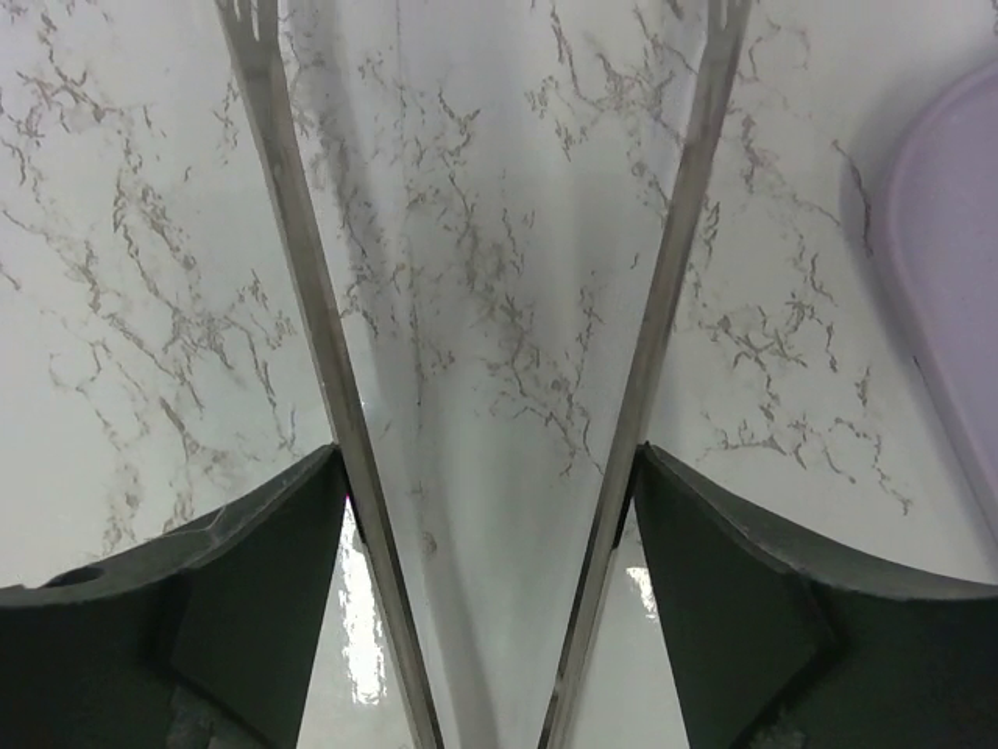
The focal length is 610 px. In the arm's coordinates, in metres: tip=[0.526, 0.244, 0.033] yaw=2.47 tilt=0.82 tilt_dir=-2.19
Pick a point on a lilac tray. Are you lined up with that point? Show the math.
Lilac tray: pixel (937, 202)
Going straight down, the gripper lands at: (491, 451)
Error right in the picture ≈ 0.111 m
Error up in the picture ≈ 0.063 m
Picture right, in the arm's axes = (cos(yaw), sin(yaw)) = (cos(2.47), sin(2.47)) = (-0.783, 0.622)
Picture up, in the arm's axes = (-sin(yaw), cos(yaw)) = (-0.622, -0.783)
Move = error right × picture right + error up × picture up = 0.111 × (-0.783, 0.622) + 0.063 × (-0.622, -0.783) = (-0.126, 0.020) m
Goal = tip + move = (0.526, 0.244) + (-0.126, 0.020) = (0.400, 0.264) m
Length of the move = √((-0.126)² + 0.020²) = 0.128 m
Lined up (within 0.02 m)? 0.128 ≥ 0.02, so no
